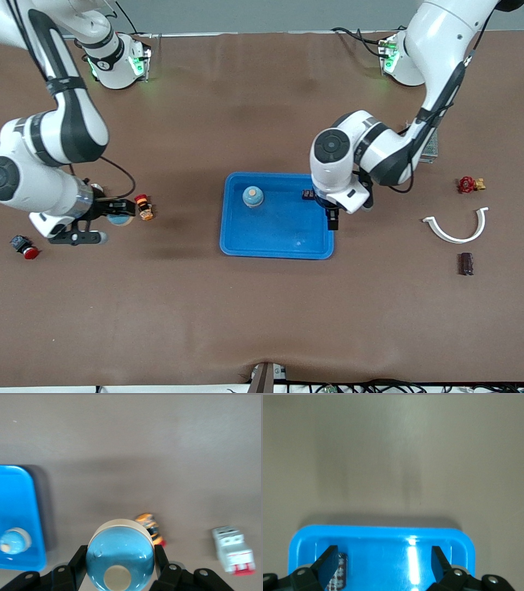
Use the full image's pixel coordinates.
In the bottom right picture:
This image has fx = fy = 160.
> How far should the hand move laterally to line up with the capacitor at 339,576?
left: 6.6 cm
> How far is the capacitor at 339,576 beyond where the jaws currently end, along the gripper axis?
5.0 cm
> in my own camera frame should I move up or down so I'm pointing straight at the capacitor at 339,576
down
